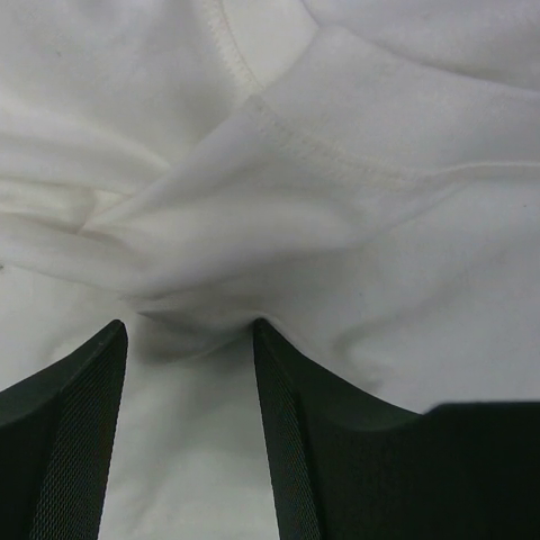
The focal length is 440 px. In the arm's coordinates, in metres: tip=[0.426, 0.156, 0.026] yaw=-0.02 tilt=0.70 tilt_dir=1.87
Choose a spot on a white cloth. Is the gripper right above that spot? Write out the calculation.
White cloth: at (186, 169)
Spot straight below the gripper: (193, 323)
Offset right in the image: about 0.001 m
Offset up in the image: about 0.053 m
Image right, in the arm's axes = (cos(yaw), sin(yaw)) = (cos(-0.02), sin(-0.02)) = (1.000, -0.020)
Image up, in the arm's axes = (-sin(yaw), cos(yaw)) = (0.020, 1.000)
Move = offset right * image right + offset up * image up = 0.001 * (1.000, -0.020) + 0.053 * (0.020, 1.000) = (0.002, 0.053) m
Goal = tip + move = (0.426, 0.156) + (0.002, 0.053) = (0.428, 0.209) m
Length of the move = sqrt(0.002^2 + 0.053^2) = 0.053 m
Lined up (within 0.02 m)? 0.053 >= 0.02, so no
